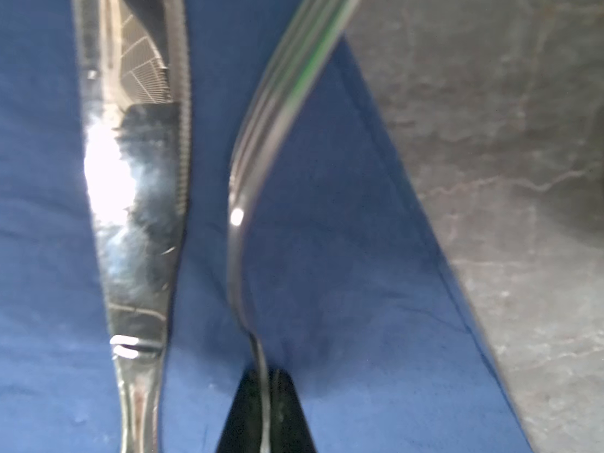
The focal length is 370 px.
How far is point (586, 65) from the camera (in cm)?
6.1
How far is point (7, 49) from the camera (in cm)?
5.5
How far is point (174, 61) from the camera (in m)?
0.057
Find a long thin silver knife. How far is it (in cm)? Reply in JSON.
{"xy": [153, 56], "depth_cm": 5.7}
